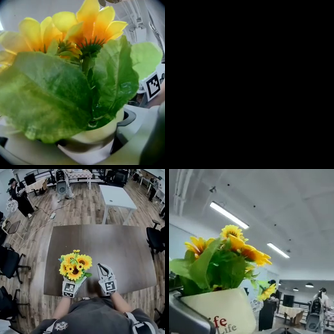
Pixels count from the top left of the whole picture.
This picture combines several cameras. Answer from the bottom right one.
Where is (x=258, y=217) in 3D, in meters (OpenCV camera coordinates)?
(0.224, -1.323, 4.038)

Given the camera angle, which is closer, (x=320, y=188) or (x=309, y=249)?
(x=320, y=188)

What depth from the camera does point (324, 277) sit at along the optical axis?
357.6 cm

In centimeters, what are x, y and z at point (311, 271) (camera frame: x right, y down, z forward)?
(289.5, 91.2, 424.9)

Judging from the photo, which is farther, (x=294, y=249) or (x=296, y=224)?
(x=294, y=249)

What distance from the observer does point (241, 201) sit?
3588mm

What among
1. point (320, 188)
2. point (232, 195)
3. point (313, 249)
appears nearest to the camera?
point (320, 188)

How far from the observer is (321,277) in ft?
12.133

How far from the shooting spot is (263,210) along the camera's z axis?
3.770 m

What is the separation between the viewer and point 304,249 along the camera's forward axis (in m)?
4.977

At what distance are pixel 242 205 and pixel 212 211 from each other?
4.057 feet

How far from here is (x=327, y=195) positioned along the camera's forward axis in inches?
84.39

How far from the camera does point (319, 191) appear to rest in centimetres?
218.4

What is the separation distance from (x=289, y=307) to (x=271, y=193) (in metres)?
4.106

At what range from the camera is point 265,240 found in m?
5.176

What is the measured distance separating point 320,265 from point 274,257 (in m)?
2.573

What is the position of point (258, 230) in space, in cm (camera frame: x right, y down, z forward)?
(28.5, -92.7, 464.9)

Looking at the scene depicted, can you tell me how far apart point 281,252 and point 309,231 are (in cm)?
144.2

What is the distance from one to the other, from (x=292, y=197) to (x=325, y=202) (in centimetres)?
97.3

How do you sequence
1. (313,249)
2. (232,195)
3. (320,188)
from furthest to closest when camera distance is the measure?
1. (313,249)
2. (232,195)
3. (320,188)

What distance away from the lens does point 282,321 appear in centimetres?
362.5

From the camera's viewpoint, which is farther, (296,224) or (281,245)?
(281,245)

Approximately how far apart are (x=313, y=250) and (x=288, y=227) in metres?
1.989
